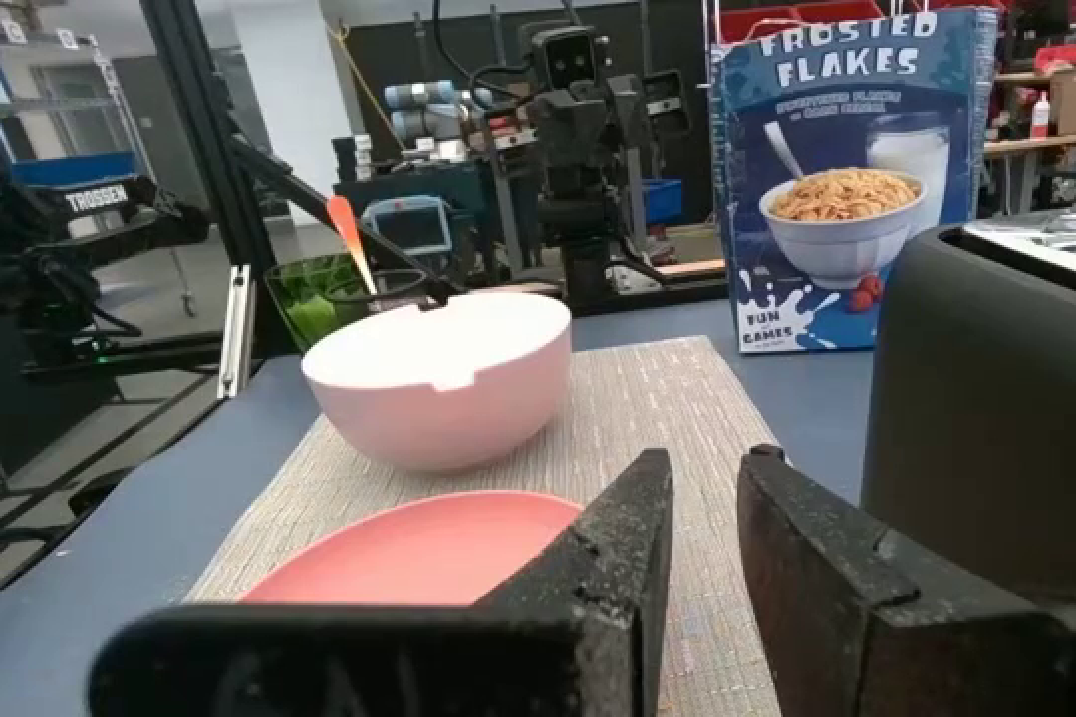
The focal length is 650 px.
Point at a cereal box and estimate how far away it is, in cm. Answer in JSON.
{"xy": [853, 182], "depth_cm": 47.4}
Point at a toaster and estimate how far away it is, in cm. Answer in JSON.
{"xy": [1073, 401], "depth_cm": 13.5}
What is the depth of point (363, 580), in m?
0.314
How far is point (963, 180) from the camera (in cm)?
41.7
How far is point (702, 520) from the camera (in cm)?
37.0
